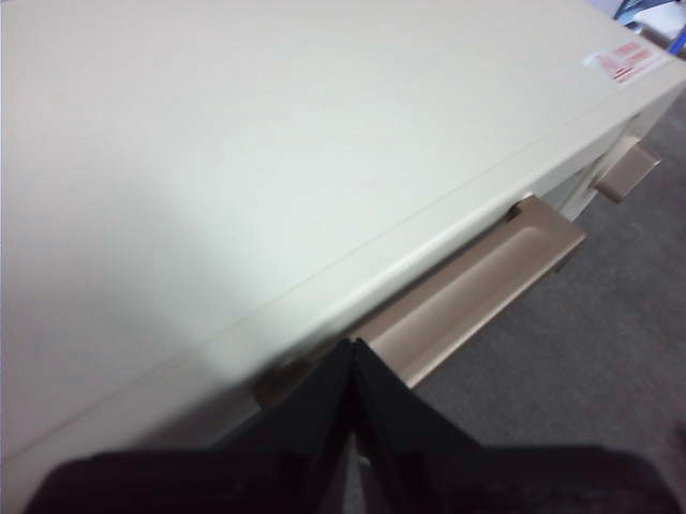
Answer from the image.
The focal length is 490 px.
- how much sideways and how much vertical for the gripper to target the handle seen at x=482, y=282
No need to be exact.
- right 0.04m / up 0.00m
- I want to know how far the handle seen at x=482, y=282 is from the camera. No need to be exact.
- 0.17m
